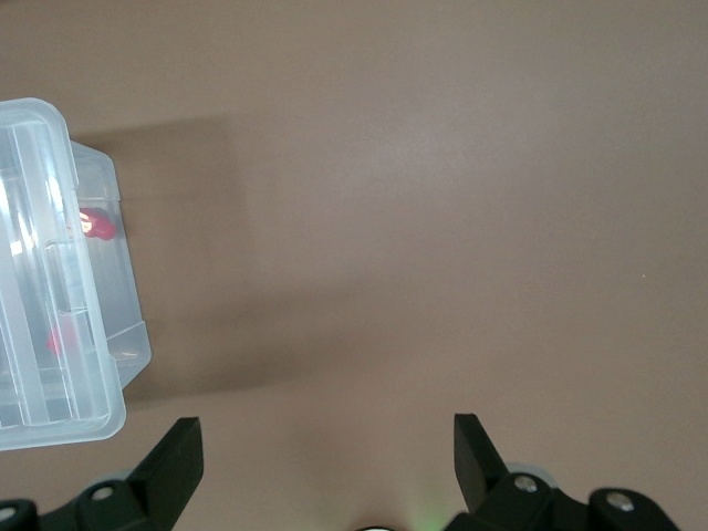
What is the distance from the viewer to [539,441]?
67.4cm

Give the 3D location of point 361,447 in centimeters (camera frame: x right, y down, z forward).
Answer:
(0.7, 28.9, 68.5)

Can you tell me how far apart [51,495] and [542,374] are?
2.725ft

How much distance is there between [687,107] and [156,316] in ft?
2.754

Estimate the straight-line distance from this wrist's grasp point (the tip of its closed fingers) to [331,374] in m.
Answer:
0.518

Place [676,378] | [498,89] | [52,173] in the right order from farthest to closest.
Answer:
[676,378]
[498,89]
[52,173]

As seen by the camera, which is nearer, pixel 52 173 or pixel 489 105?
pixel 52 173

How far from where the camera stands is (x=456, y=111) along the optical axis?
0.609m

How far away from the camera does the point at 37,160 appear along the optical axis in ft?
1.536

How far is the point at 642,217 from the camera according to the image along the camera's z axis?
2.038ft

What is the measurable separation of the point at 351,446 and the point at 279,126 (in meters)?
0.507

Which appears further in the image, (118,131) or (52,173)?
(118,131)

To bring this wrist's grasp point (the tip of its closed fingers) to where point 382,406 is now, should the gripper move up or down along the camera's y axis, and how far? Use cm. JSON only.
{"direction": "down", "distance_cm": 16.0}

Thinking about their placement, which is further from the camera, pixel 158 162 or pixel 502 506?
pixel 158 162

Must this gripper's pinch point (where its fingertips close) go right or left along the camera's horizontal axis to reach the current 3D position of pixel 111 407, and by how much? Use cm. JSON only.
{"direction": "left", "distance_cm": 28.7}

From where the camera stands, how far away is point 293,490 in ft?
2.298

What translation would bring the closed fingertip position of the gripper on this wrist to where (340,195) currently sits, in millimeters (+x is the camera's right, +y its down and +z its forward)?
(-14, -166, 469)

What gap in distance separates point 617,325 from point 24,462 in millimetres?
978

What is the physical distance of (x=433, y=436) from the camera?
679 millimetres

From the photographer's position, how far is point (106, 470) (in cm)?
70.5

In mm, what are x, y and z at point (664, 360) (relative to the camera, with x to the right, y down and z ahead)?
(471, 142, 650)

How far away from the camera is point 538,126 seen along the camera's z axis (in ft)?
1.995

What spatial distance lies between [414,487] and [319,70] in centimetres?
66.1

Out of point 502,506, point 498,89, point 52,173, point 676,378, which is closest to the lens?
point 502,506

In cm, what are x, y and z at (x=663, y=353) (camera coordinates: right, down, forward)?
(46.8, 13.2, 64.8)

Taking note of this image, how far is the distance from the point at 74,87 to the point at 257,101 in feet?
0.887

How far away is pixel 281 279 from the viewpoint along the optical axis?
0.654m
